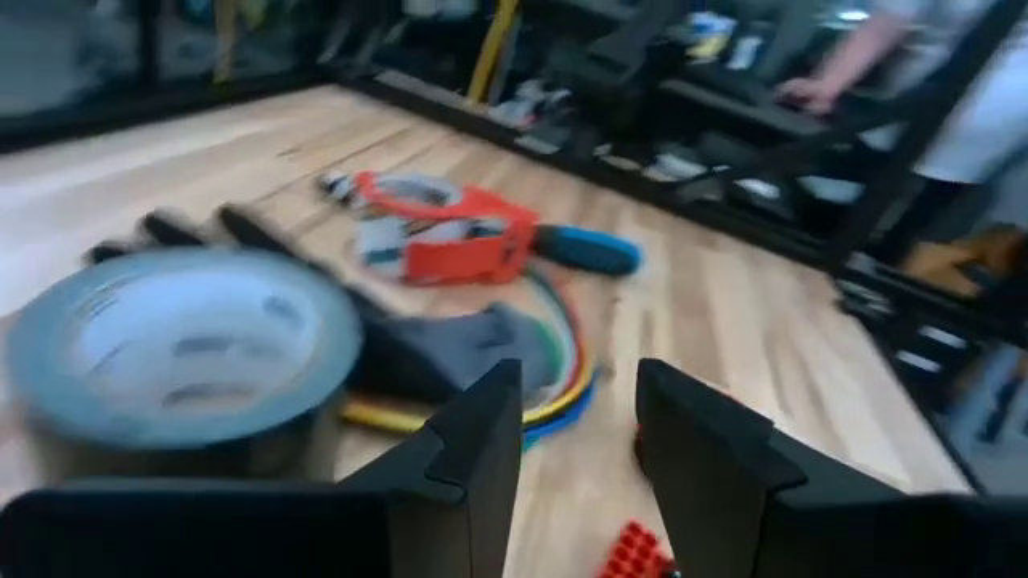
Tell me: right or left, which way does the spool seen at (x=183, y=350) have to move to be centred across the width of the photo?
right
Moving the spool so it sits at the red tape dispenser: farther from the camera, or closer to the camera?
farther
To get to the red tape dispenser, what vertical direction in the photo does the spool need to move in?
up
